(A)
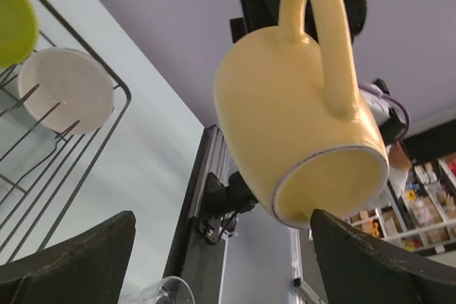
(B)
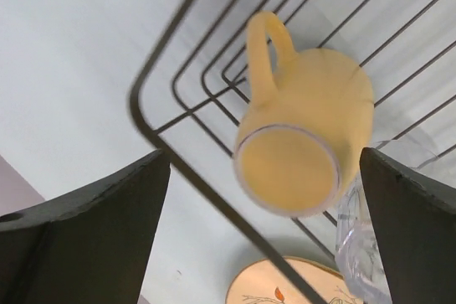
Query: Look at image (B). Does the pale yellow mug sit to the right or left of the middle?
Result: Right.
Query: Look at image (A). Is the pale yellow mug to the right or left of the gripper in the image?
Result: Right.
